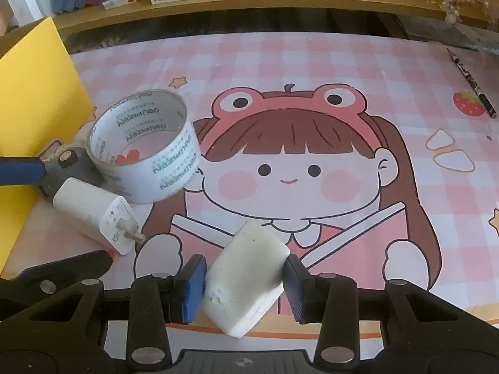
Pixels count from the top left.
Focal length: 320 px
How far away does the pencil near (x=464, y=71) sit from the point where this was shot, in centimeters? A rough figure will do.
29 centimeters
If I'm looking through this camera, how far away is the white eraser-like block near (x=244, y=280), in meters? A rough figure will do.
0.14 meters
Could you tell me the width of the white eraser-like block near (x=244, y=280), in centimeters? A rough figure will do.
3 centimeters
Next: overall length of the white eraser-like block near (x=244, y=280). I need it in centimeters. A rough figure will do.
5 centimeters
